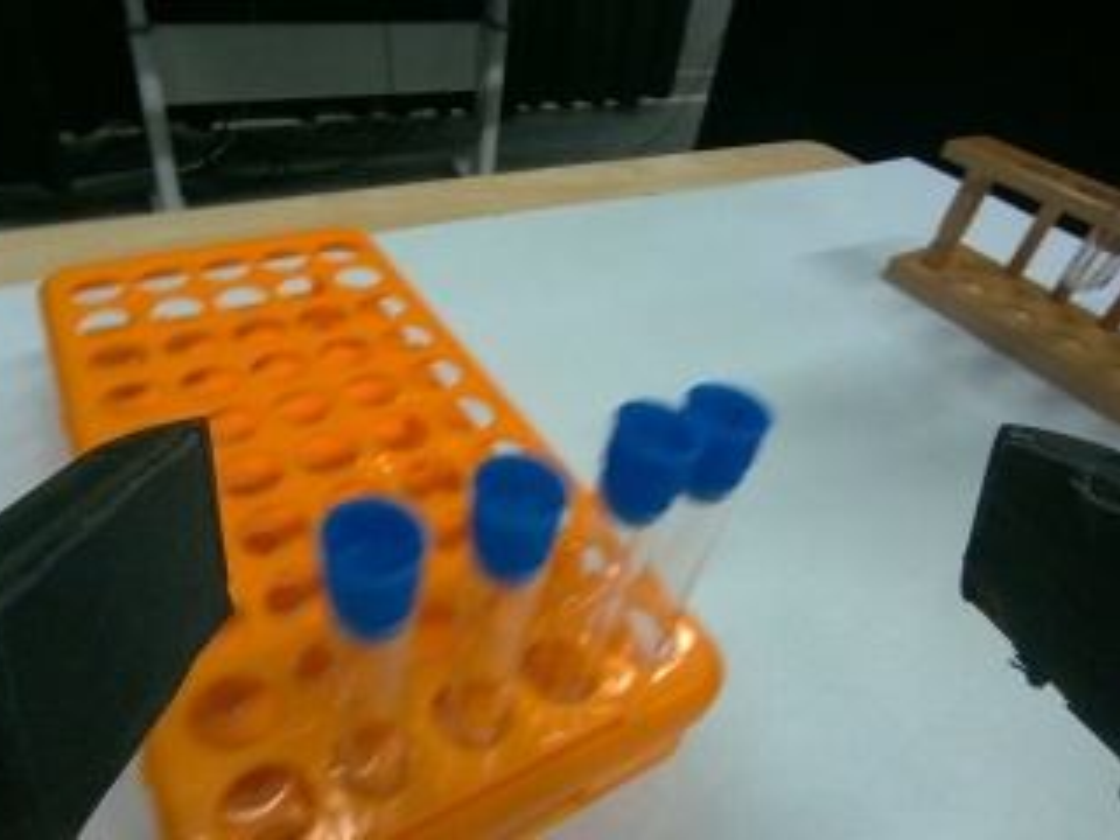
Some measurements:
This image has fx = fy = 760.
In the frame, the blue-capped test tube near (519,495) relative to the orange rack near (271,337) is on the right.
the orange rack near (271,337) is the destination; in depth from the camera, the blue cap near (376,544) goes farther
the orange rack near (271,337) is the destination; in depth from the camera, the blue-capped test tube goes farther
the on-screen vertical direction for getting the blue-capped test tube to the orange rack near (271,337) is up
